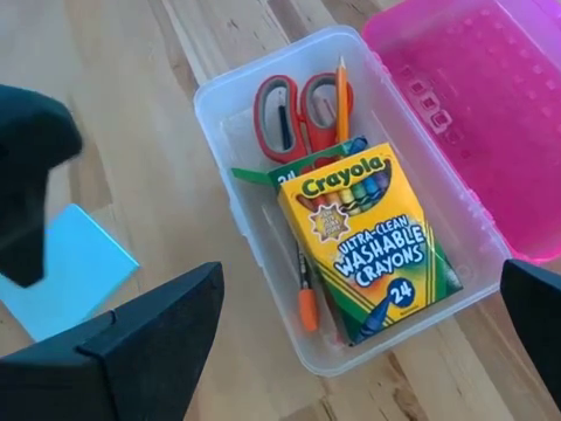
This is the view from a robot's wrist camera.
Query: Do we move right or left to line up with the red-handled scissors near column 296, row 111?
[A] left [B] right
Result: [A] left
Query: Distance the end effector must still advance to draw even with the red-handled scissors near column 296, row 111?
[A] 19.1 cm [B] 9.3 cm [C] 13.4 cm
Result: [A] 19.1 cm
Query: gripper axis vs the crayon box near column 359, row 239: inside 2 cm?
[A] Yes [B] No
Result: [B] No
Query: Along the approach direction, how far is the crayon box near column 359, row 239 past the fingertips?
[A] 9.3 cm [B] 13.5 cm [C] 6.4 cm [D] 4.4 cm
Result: [A] 9.3 cm
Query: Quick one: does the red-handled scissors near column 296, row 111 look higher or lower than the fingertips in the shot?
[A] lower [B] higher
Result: [B] higher
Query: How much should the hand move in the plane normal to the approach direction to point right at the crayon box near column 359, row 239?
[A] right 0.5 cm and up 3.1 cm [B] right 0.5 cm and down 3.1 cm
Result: [B] right 0.5 cm and down 3.1 cm
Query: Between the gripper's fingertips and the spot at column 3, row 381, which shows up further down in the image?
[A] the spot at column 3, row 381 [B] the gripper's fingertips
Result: [A] the spot at column 3, row 381
